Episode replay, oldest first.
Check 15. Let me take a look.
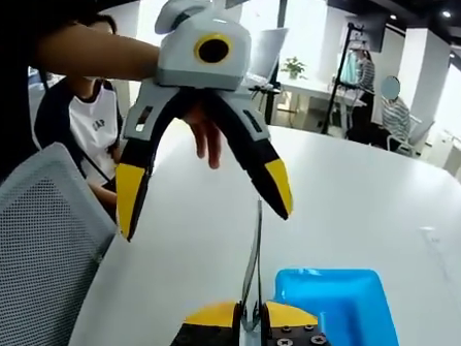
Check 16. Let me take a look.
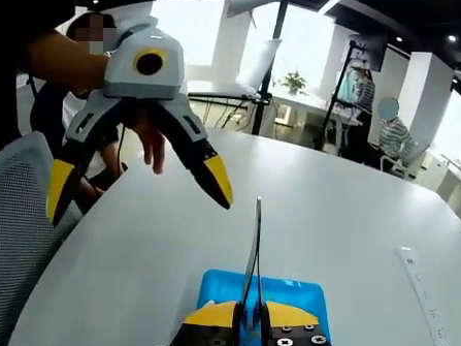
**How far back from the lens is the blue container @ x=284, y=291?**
approx. 19.2cm

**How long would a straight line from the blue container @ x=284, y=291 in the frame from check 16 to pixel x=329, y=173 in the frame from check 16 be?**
approx. 46.1cm

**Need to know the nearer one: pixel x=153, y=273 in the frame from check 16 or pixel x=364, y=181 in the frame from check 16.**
pixel x=153, y=273 in the frame from check 16

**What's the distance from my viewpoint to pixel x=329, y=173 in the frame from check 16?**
approx. 57.5cm

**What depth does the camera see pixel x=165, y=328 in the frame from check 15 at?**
approx. 17.4cm

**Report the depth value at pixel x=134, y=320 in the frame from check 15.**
approx. 17.6cm

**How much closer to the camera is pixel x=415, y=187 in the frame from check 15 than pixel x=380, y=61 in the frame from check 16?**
74.8cm

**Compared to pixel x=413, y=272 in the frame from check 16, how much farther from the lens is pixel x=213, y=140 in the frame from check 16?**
approx. 36.2cm

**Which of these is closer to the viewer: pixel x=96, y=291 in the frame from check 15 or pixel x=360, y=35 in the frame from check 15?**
pixel x=96, y=291 in the frame from check 15

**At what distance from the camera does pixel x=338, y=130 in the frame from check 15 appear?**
approx. 217.1cm

